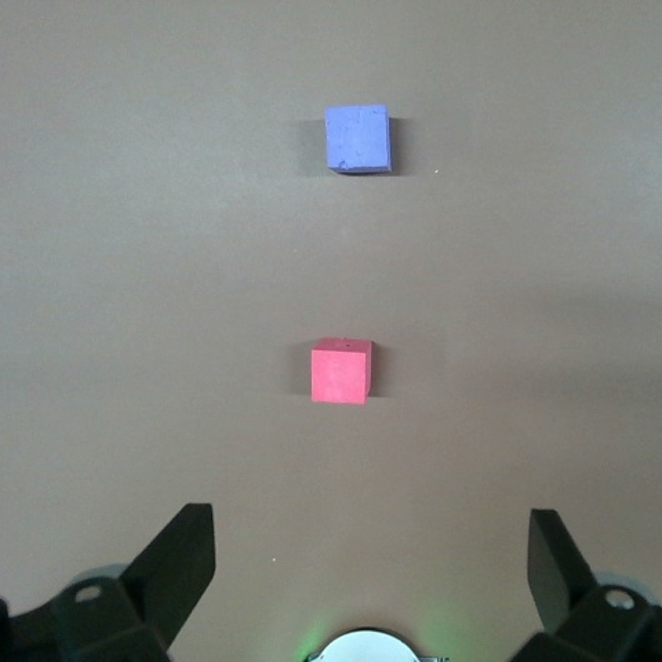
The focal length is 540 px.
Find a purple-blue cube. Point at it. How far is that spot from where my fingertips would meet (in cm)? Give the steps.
Where the fingertips would meet: pixel (372, 539), depth ~ 16.4 cm
Purple-blue cube: pixel (356, 139), depth ~ 53.5 cm
Ahead = object depth - fingertip depth = 53.5 - 16.4 = 37.1 cm
Right of the fingertips ~ -3.9 cm
Down from the fingertips ~ -26.0 cm
Straight-line distance = sqrt(ahead**2 + right**2 + down**2) = sqrt(37.1**2 + (-3.9)**2 + (-26.0)**2) = 45.5 cm
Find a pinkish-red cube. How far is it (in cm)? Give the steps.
Location: (339, 371)
Edge pixels: (339, 404), (342, 337)
Size in pixels = sqrt((342 - 339)**2 + (404 - 337)**2) = 67 px
True size ~ 7.6 cm
Distance from the camera = focal length * true size / size in pixels = 540 * 7.6 / 67 = 61.3 cm
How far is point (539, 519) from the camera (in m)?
0.151
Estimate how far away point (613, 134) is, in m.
0.579
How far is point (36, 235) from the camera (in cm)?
62.2
